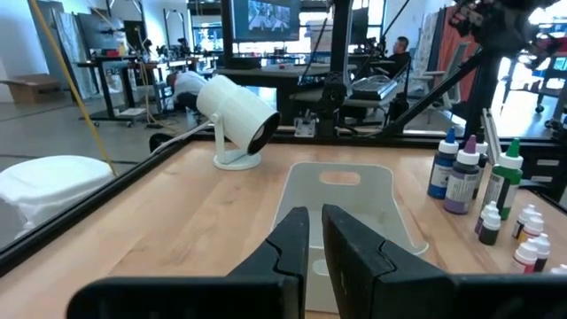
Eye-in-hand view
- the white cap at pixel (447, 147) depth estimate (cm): 45.4
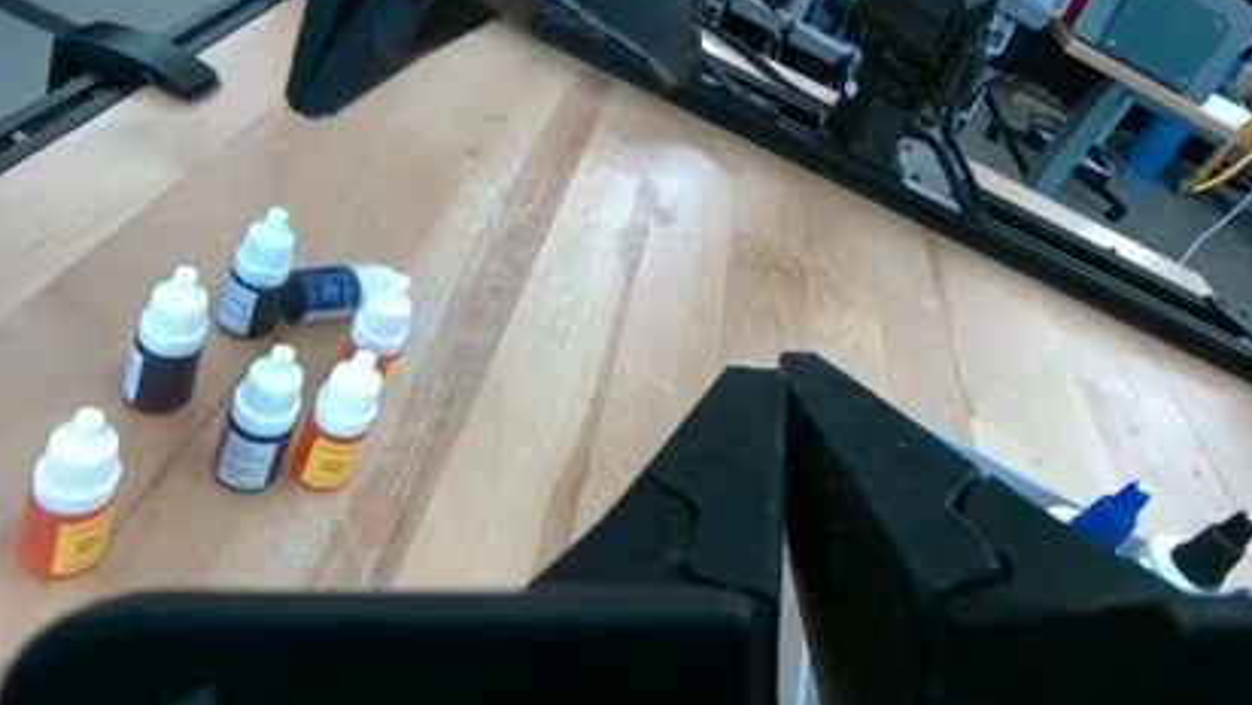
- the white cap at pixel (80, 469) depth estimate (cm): 22.8
